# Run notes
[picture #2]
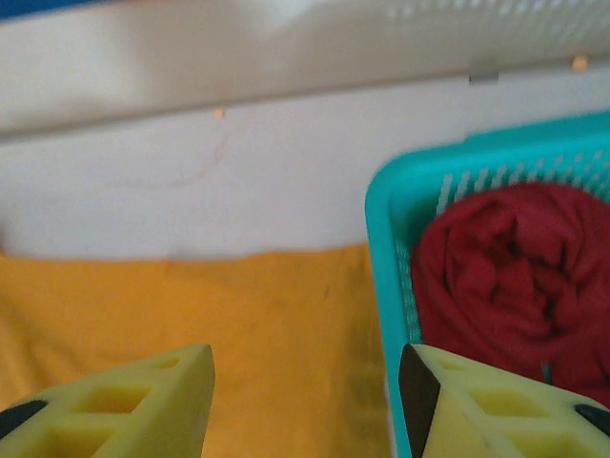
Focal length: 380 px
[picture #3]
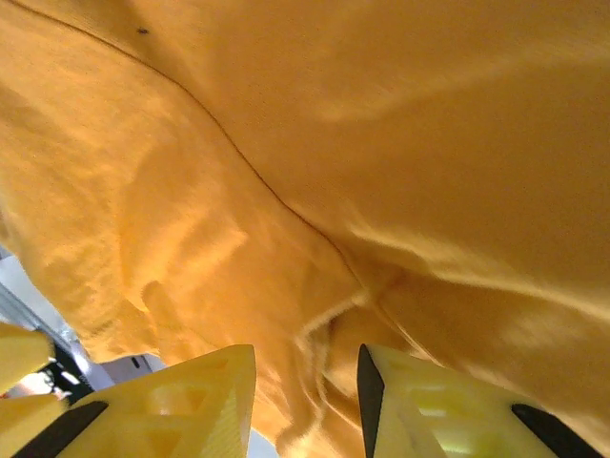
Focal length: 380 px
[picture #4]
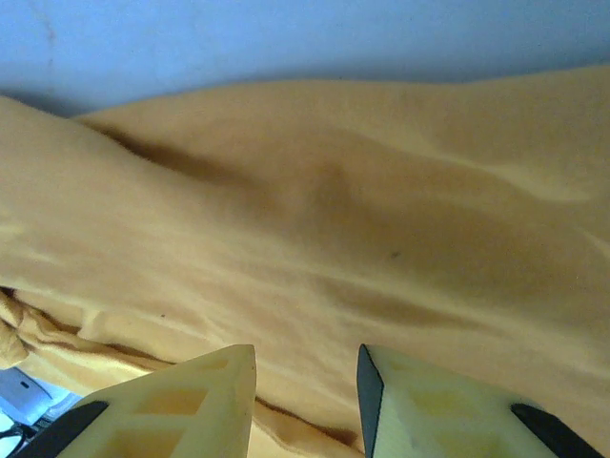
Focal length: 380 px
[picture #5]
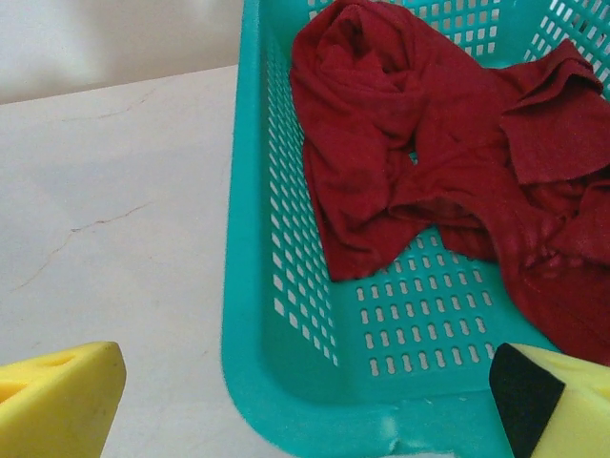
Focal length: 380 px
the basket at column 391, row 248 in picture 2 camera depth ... 21.1 centimeters
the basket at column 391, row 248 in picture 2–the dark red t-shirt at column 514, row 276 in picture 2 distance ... 8.7 centimeters
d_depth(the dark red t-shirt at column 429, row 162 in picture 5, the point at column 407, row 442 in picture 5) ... 15.5 centimeters
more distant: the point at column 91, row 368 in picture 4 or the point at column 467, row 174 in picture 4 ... the point at column 91, row 368 in picture 4
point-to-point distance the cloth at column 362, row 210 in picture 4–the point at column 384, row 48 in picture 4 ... 3.5 centimeters
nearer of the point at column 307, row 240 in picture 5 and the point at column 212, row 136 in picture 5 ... the point at column 307, row 240 in picture 5
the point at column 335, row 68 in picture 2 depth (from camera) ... 32.8 centimeters
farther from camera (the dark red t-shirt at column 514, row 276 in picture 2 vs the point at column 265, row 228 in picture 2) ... the point at column 265, row 228 in picture 2
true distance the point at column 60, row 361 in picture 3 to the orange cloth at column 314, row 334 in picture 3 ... 33.9 centimeters
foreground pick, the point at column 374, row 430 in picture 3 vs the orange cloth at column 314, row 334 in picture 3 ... the point at column 374, row 430 in picture 3
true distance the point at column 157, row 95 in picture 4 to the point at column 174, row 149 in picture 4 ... 1.6 centimeters
